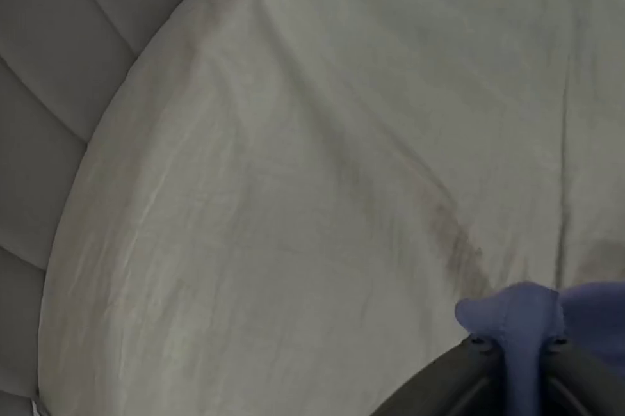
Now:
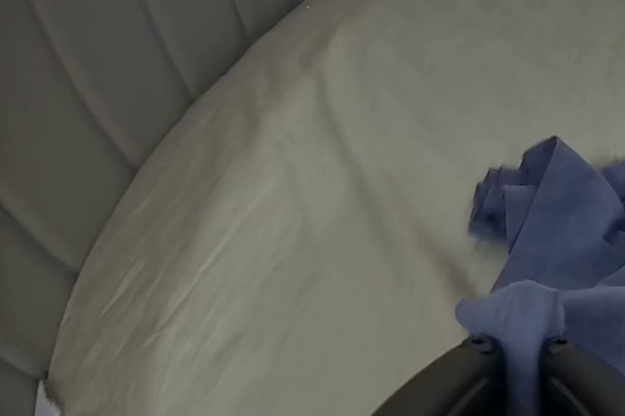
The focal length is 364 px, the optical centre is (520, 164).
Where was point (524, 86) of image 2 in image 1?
out of view
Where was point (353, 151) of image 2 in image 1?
[287, 50]
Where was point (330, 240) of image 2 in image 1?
[263, 148]
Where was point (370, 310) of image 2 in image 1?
[306, 218]
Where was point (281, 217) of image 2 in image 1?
[215, 137]
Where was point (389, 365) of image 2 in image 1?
[331, 282]
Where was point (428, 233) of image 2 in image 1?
[369, 117]
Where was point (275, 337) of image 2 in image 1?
[213, 272]
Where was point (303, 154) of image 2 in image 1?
[237, 68]
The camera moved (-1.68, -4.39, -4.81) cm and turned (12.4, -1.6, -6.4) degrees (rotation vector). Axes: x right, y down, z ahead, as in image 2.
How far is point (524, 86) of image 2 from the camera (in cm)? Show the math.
Same point in image 1: out of view, so can't triangulate
Depth: about 37.9 cm
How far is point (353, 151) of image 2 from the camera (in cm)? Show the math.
Same point in image 1: (287, 50)
Lens distortion: too large to triangulate
Depth: about 31.6 cm
